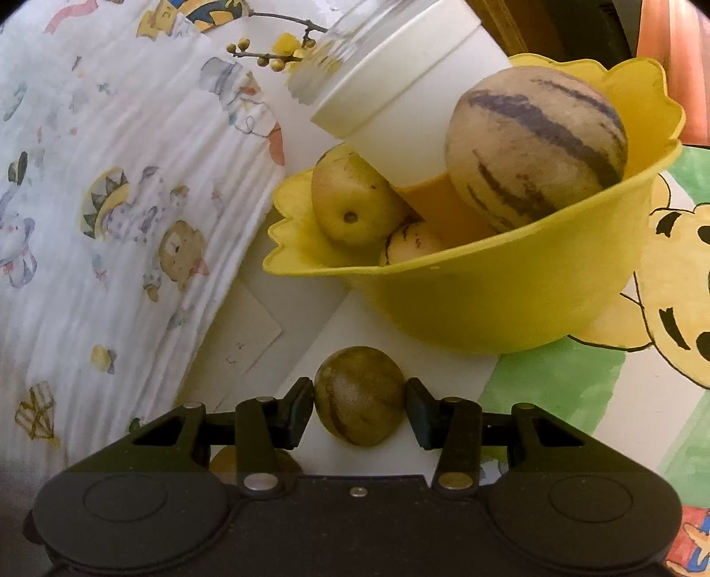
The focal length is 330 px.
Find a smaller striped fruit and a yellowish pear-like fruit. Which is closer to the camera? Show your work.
Smaller striped fruit: pixel (360, 395), depth: about 12.9 cm
Yellowish pear-like fruit: pixel (351, 200), depth: about 15.3 cm
Comparison: 12.9 < 15.3
Closer: smaller striped fruit
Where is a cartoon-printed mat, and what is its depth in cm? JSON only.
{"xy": [555, 382], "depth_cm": 12.6}
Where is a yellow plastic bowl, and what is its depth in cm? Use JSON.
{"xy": [488, 302], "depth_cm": 9.6}
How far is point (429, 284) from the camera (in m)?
0.088
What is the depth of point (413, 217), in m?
0.167
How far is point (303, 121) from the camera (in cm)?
18.8
